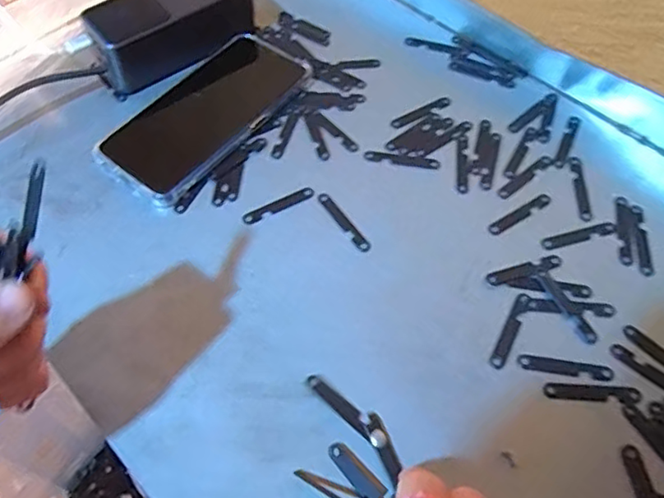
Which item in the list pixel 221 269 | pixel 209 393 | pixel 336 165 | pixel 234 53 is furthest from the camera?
pixel 234 53

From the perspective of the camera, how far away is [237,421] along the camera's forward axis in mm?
323

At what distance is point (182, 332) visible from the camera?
345mm

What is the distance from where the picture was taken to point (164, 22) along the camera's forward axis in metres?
0.422

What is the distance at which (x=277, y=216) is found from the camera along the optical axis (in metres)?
0.392

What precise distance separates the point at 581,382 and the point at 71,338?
0.291m

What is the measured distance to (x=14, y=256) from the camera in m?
0.234

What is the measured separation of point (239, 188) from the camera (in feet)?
1.322

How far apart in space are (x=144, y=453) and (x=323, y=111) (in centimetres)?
26.5

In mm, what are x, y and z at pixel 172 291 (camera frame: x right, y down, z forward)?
(-99, 26, 360)

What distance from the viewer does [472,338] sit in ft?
1.174

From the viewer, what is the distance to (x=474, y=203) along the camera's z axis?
0.406 metres

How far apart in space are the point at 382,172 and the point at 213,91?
180mm

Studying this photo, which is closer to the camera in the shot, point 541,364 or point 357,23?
point 541,364

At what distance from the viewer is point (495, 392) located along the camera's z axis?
1.124 ft

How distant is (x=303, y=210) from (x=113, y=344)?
14.7 cm

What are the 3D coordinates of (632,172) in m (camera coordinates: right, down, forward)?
(0.204, -0.053, 0.429)

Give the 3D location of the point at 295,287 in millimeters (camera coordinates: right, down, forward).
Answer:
(-24, 23, 364)

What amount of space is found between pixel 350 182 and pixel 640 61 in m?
0.995

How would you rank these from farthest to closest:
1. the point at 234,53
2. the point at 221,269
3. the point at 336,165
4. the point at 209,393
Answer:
the point at 234,53 > the point at 336,165 > the point at 221,269 > the point at 209,393

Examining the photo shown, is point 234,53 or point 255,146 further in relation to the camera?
point 234,53

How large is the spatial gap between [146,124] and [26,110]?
0.301 feet

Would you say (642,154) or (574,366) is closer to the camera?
(574,366)
